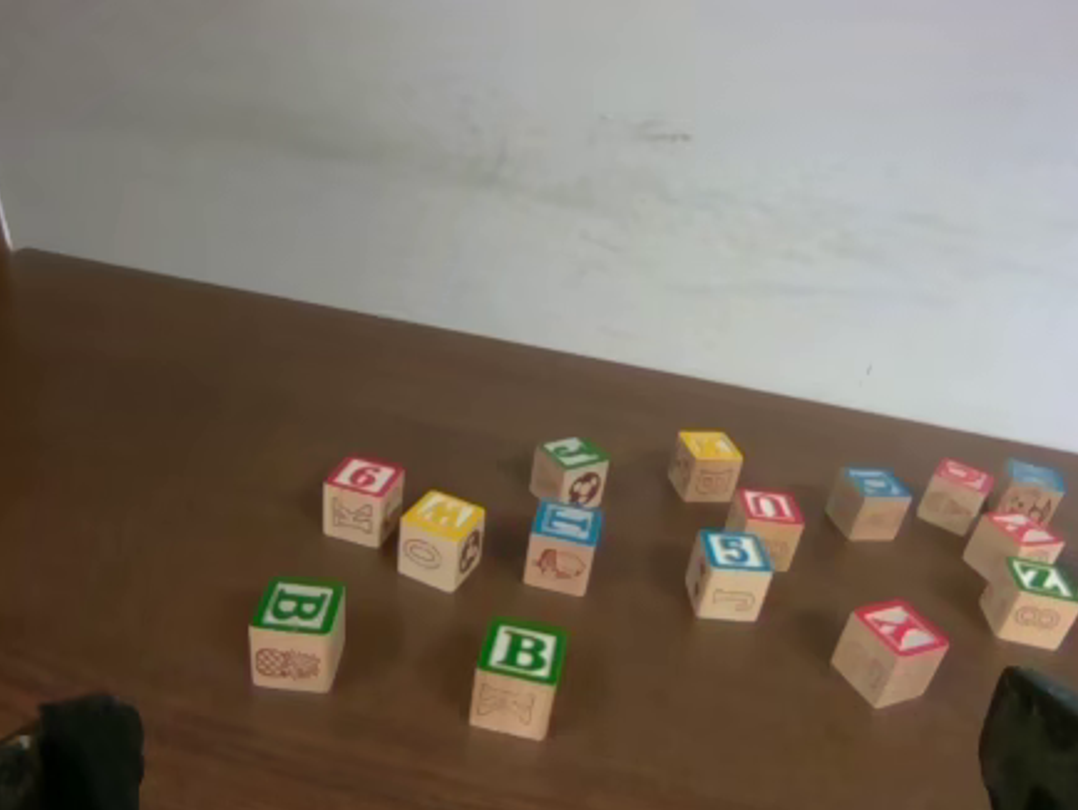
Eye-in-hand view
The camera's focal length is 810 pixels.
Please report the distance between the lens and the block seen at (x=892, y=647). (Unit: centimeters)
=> Somewhere near 33.1 centimeters.
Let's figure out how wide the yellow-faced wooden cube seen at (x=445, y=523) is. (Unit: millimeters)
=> Looks like 41 millimeters.
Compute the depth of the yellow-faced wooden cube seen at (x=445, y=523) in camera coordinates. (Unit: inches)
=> Close to 14.4 inches.
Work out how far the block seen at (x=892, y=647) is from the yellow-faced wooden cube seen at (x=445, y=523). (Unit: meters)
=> Close to 0.197 meters.
